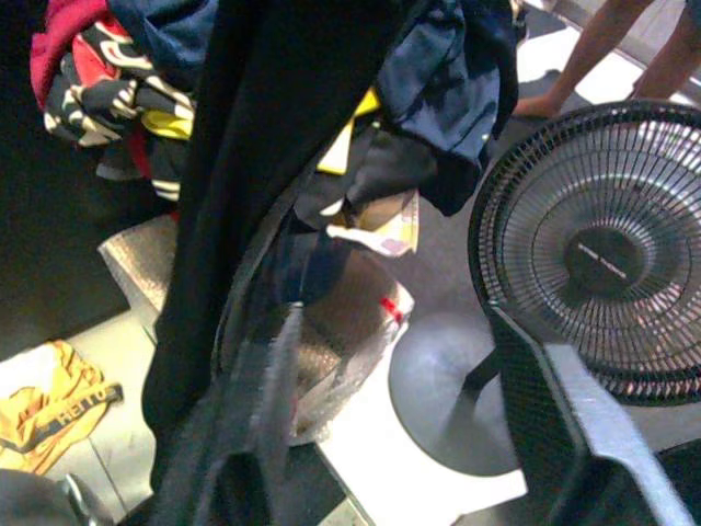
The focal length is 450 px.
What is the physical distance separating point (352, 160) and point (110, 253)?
483mm

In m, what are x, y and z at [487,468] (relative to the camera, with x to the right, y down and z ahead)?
(0.230, 0.362, 0.753)

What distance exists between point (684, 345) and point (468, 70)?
0.353 m

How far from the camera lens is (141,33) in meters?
0.298

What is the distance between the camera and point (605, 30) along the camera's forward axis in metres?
1.128

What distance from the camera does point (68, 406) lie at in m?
0.756

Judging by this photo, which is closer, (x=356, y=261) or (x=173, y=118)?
(x=173, y=118)

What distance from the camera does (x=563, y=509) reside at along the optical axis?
0.244 feet

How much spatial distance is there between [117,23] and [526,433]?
14.20 inches

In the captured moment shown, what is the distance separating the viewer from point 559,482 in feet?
0.239

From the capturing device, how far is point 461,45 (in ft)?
1.190

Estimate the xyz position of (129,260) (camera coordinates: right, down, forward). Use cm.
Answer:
(-33.0, 0.5, 64.6)

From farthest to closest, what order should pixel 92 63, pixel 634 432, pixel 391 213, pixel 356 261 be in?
pixel 356 261, pixel 391 213, pixel 92 63, pixel 634 432

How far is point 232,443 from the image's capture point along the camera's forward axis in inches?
2.67

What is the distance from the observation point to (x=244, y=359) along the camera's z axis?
0.085 m

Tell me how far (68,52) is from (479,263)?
46.8 cm

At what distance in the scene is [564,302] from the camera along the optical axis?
1.679 ft

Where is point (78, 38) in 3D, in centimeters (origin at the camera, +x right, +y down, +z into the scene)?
(-19.7, -15.6, 31.3)

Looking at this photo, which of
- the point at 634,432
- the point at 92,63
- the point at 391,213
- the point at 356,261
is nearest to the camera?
the point at 634,432

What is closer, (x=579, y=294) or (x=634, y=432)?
(x=634, y=432)

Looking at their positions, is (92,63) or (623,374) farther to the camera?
(623,374)

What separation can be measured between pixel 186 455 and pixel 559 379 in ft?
0.208

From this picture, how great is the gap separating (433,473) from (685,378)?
1.389ft
